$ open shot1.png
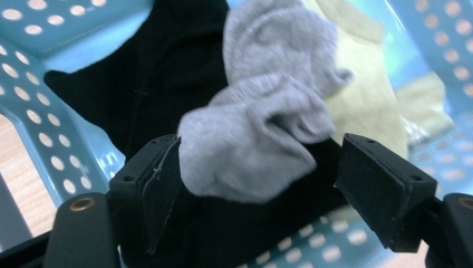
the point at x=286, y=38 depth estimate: 156 mm
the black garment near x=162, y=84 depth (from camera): 163 mm
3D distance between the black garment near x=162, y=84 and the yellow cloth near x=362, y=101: 145 mm
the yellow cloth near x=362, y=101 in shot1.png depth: 180 mm
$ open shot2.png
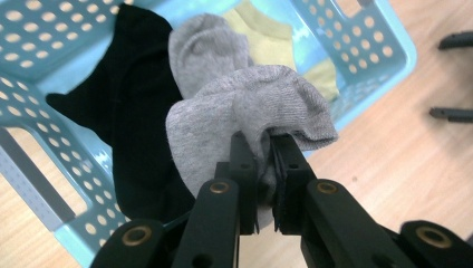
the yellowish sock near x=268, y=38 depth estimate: 260 mm
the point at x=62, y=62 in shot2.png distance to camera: 232 mm
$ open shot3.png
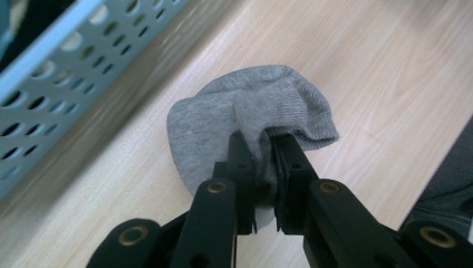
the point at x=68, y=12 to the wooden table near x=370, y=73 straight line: 204 mm
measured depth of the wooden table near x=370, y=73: 198 mm
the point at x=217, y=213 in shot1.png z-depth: 159 mm
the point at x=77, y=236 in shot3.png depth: 158 mm
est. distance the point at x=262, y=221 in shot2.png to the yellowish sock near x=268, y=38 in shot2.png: 211 mm
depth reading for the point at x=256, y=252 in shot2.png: 260 mm
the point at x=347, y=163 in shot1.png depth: 94 mm
